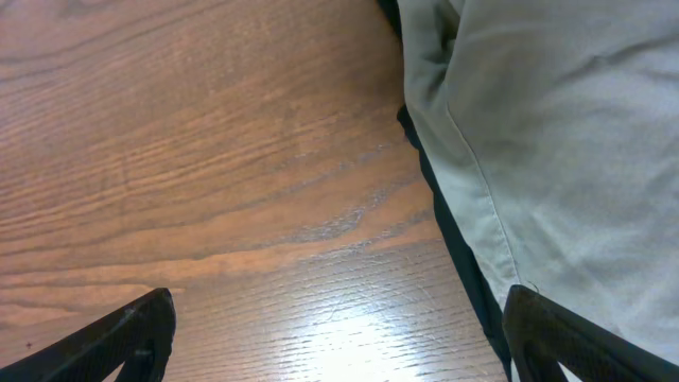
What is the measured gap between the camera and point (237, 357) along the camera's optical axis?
243 millimetres

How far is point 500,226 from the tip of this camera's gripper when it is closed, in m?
0.108

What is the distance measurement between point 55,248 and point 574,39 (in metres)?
0.380

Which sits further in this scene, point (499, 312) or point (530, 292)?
point (499, 312)

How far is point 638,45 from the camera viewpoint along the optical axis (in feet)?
0.482

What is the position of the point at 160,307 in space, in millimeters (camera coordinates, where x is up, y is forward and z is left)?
(-30, 88, 45)

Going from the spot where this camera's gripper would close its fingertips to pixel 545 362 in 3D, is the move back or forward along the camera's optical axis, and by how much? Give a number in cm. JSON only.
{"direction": "back", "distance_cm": 1.8}

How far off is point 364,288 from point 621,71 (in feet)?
0.560

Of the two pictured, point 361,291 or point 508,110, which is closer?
point 508,110

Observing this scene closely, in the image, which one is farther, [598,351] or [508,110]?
[508,110]

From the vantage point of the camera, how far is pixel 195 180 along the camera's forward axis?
25.0 cm

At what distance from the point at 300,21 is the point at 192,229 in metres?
0.165

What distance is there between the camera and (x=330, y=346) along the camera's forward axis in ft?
0.740

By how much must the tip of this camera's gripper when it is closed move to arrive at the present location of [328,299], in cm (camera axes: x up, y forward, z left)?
(-3.8, 13.1, 0.5)

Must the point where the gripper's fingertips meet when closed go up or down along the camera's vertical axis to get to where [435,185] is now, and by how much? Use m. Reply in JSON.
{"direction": "up", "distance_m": 0.037}

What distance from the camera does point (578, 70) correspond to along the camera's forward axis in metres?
0.145

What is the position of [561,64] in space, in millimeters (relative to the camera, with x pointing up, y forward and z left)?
(54, 146, -96)

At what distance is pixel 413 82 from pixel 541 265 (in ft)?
0.352

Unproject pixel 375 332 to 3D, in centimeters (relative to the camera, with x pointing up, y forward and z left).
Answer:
(-9.1, 21.8, -2.5)

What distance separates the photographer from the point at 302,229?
230mm

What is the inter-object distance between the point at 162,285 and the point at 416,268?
18.7 centimetres

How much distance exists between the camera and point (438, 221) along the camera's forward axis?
0.668ft

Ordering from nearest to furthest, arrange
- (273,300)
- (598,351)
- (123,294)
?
(598,351) < (273,300) < (123,294)

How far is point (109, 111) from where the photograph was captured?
27.0 cm

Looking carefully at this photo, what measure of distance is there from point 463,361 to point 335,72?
196 millimetres

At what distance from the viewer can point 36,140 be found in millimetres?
288

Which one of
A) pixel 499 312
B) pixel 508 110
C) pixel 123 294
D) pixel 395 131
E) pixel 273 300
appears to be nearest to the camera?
pixel 508 110
